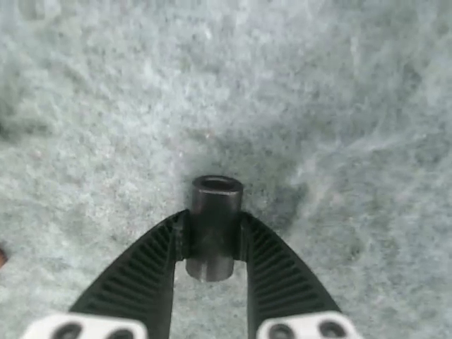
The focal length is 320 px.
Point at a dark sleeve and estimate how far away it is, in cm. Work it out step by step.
Location: (215, 205)
Opposite edges: (207, 281), (218, 175)
Size in pixels = √((218 - 207)² + (281 - 175)²) = 107 px
True size ≈ 3.9 cm
Distance from the camera = focal length × true size / size in pixels = 320 × 3.9 / 107 = 11.7 cm
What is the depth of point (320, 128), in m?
0.116
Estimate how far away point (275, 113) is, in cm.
11.5
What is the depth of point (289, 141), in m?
0.118
